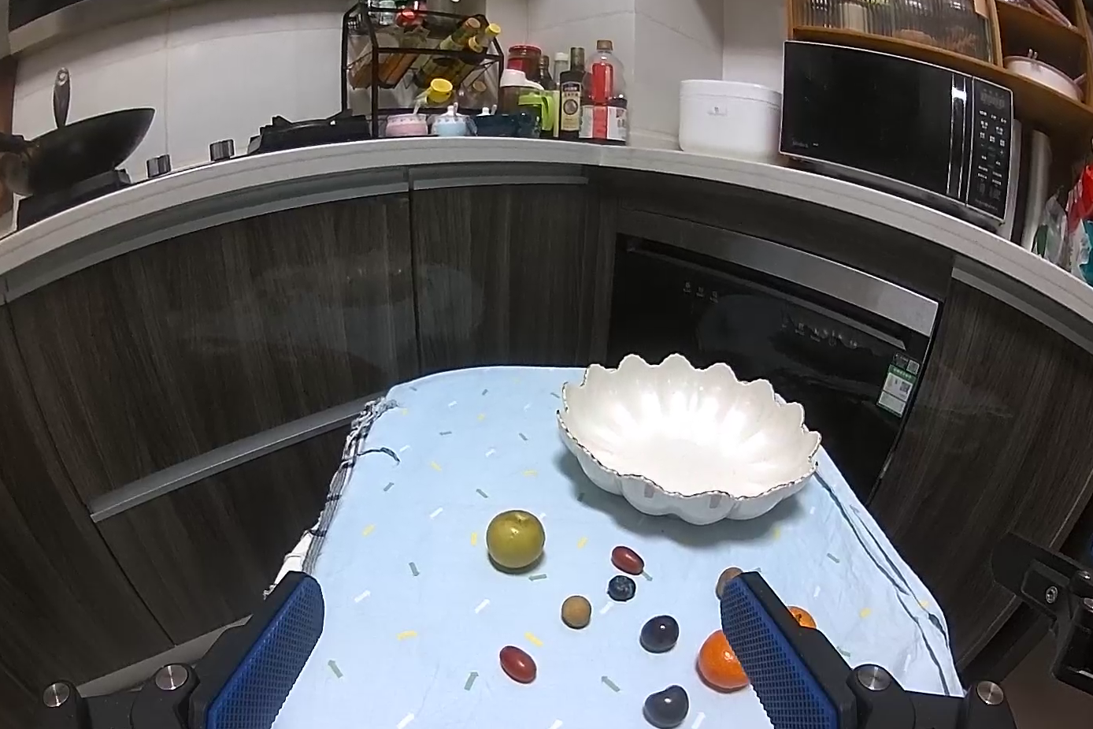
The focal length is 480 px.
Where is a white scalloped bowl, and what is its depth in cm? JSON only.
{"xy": [686, 438], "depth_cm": 55.1}
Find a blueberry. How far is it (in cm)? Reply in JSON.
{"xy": [620, 588], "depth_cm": 35.9}
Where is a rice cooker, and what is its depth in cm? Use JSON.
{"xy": [725, 115], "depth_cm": 75.7}
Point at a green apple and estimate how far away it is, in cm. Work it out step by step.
Position in the image: (516, 541)
Edges: (515, 509), (515, 573)
Apparent span = 573 - 509 = 64 px
Actual span: about 5.2 cm
Depth = focal length * actual span / apparent span = 480 * 5.2 / 64 = 39.0 cm
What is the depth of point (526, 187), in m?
0.73
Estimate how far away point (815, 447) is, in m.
0.43
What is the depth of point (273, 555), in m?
0.73
